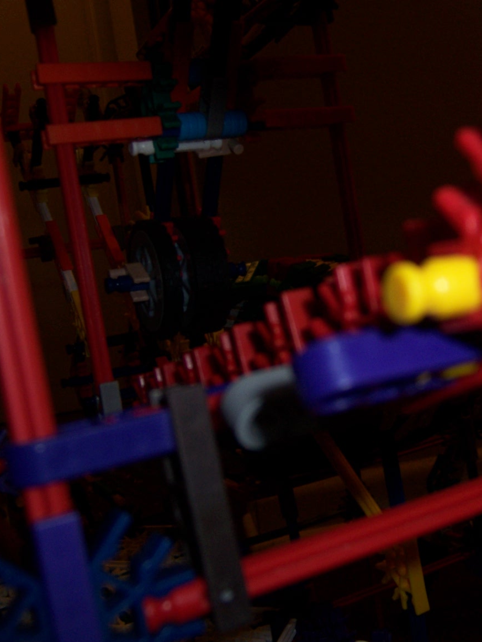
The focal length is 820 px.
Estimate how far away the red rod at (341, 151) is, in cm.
29.8
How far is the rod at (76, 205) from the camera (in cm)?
25.8
